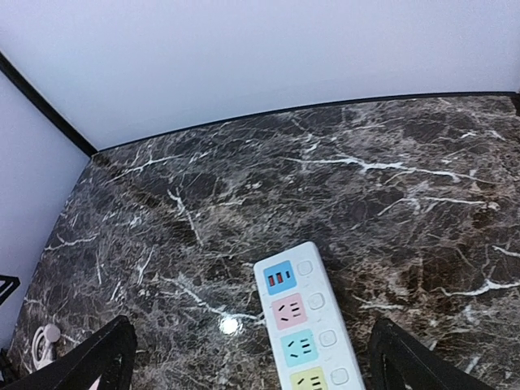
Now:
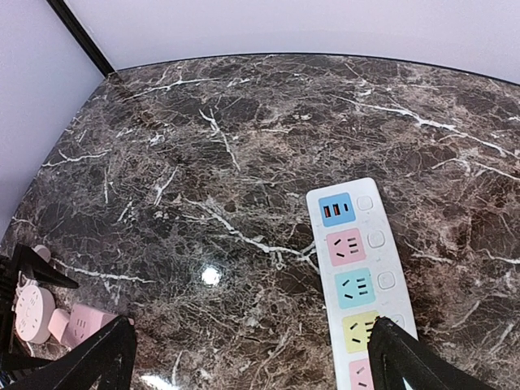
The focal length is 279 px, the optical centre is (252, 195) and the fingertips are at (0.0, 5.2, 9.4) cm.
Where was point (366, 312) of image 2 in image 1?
[310, 368]
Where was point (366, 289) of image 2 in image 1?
[309, 348]
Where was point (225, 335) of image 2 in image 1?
out of view
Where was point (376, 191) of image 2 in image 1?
[316, 254]
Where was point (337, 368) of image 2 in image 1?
out of view
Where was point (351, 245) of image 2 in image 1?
[293, 310]
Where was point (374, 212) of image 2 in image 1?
[314, 275]
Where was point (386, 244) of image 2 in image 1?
[326, 305]
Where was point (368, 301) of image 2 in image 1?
[312, 359]
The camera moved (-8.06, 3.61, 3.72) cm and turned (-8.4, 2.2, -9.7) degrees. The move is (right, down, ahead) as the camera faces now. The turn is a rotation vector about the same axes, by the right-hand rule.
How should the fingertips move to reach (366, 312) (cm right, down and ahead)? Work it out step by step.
Same point in image 1: (310, 368)
Lens distortion: too large to triangulate
Depth by eye ≈ 22.1 cm
Right of the camera ≈ 10.2 cm
Down from the camera ≈ 10.5 cm
Offset = (right, down, depth) − fingertips = (10.2, 10.5, 22.1) − (0.0, 5.2, 9.4) = (10.2, 5.3, 12.7) cm
Between the fingers? no
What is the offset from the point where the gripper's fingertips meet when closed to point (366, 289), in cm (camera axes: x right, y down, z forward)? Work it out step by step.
Same point in image 1: (309, 348)
Lens distortion: too large to triangulate
Depth by eye ≈ 23.1 cm
Right of the camera ≈ 10.4 cm
Down from the camera ≈ 8.6 cm
Offset = (right, down, depth) − fingertips = (10.4, 8.6, 23.1) − (0.0, 5.2, 9.4) = (10.4, 3.4, 13.7) cm
Between the fingers? no
